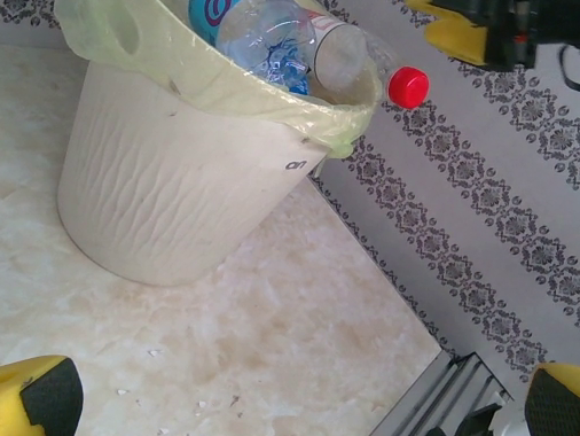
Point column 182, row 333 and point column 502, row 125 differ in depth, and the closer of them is point column 182, row 333.
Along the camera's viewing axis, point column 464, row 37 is 0.397 m out.
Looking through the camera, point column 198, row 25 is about 0.332 m away.
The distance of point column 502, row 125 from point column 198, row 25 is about 0.535 m.
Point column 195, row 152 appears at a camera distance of 0.366 m.
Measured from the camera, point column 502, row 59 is 0.379 m away.
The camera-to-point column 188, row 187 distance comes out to 0.397 m.
